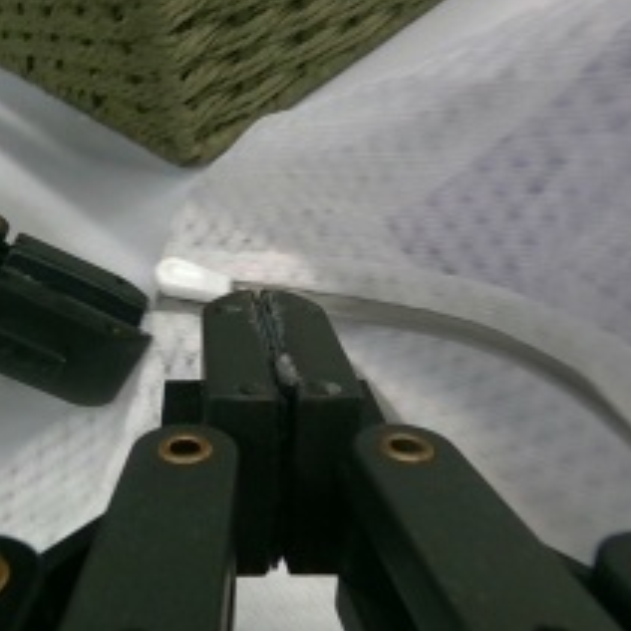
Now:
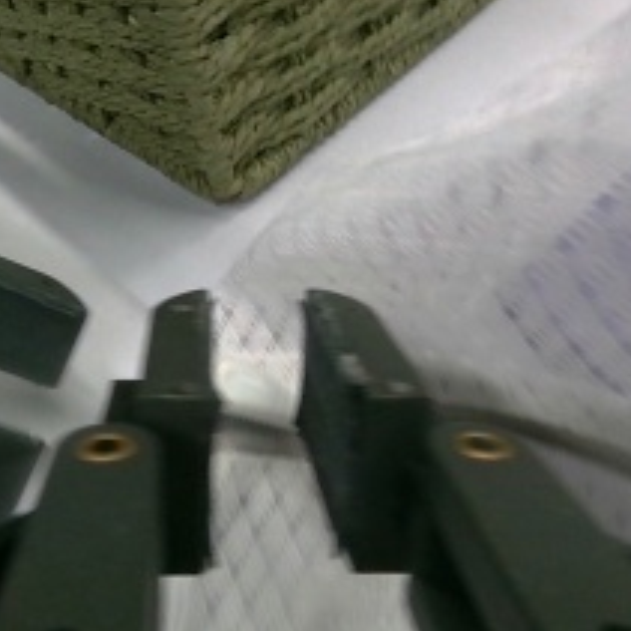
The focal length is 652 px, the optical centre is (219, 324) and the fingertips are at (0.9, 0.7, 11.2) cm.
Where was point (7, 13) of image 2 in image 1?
[16, 18]
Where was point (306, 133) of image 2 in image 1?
[251, 114]
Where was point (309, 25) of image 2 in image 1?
[254, 29]
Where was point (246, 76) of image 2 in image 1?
[205, 63]
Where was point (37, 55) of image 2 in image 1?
[39, 51]
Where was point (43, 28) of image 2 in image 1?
[47, 29]
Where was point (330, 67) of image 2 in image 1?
[270, 64]
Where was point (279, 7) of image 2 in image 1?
[231, 13]
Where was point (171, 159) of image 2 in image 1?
[146, 131]
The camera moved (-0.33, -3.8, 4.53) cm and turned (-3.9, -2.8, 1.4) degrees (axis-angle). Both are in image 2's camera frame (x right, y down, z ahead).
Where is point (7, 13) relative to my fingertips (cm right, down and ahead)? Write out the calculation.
Match in image 1: (16, 18)
Lens distortion: small
Corrected for the turn = (16, 18) rotated by (3.9, 2.8, -1.4) degrees = (36, -28)
Shift in y = -28 − 13 = -41 px
Pixels from centre = -28 − 324 = -352 px
Depth = (focal length × move down − pixels from centre × move ahead) ÷ shift = (652 × (-3.8) − (-352) × 4.53) ÷ (-41) = (-2477.6 − (-1594.56)) ÷ (-41) = -883.04 ÷ (-41) = 21.5 cm
Right of the camera ≈ -7.0 cm
Down from the camera ≈ -10.4 cm
From the fingertips = (right, down, depth) − fingertips = (-7.0, -10.4, 21.5) − (0.9, 0.7, 11.2) = (-7.9, -11.1, 10.3) cm
Would the fingertips close on that exact spot? no
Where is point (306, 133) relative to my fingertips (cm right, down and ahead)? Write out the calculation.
Match in image 1: (251, 114)
Lens distortion: small
Corrected for the turn = (251, 114) rotated by (3.9, 2.8, -1.4) degrees = (278, 62)
Shift in y = 62 − 133 = -71 px
Pixels from centre = 62 − 324 = -262 px
Depth = (focal length × move down − pixels from centre × move ahead) ÷ shift = (652 × (-3.8) − (-262) × 4.53) ÷ (-71) = (-2477.6 − (-1186.86)) ÷ (-71) = -1290.74 ÷ (-71) = 18.2 cm
Right of the camera = (x − centre x) × depth ÷ focal length = (306 − 219) × 18.2 ÷ 652 = 2.4 cm
Down from the camera = (y − centre y) × depth ÷ focal length = (133 − 324) × 18.2 ÷ 652 = -5.3 cm
From the fingertips = (right, down, depth) − fingertips = (2.4, -5.3, 18.2) − (0.9, 0.7, 11.2) = (1.5, -6.0, 7.0) cm
Would the fingertips close on that exact spot? no
